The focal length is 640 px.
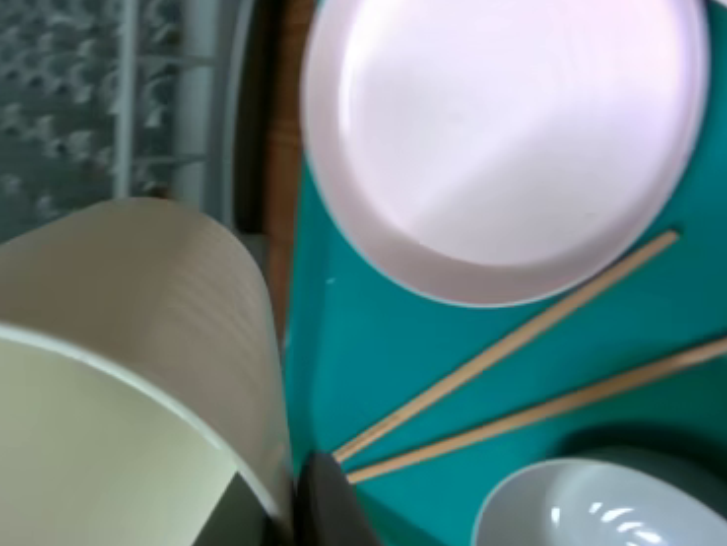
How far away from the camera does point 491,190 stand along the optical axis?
0.300 metres

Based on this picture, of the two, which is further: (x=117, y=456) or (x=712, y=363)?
(x=712, y=363)

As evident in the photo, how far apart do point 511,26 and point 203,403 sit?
25.7cm

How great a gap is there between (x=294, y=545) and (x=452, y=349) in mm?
260

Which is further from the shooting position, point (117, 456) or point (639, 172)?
point (639, 172)

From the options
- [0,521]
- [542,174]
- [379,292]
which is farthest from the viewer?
[379,292]

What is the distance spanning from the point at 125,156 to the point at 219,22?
0.286ft

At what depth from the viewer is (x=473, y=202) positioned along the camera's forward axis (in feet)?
1.004

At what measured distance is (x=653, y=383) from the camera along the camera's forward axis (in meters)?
0.273

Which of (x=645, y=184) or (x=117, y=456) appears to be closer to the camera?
(x=117, y=456)

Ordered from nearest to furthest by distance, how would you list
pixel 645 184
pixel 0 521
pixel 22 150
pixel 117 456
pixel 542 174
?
pixel 0 521, pixel 117 456, pixel 645 184, pixel 542 174, pixel 22 150

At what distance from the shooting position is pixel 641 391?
0.905 ft

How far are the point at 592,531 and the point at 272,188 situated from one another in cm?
24.8

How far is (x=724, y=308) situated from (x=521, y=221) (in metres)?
0.083

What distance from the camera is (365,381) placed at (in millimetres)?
369

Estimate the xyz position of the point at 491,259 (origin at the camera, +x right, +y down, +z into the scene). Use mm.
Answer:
(58, -7, 305)

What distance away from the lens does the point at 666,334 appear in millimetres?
267

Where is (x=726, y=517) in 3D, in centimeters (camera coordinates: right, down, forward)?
(12.0, 8.1, 23.0)

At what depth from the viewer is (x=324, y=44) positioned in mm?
325

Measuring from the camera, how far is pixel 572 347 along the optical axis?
29.1cm

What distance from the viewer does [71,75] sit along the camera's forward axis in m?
0.472

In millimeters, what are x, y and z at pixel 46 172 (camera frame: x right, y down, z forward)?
(-269, -85, 511)

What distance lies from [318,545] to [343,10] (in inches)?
11.64
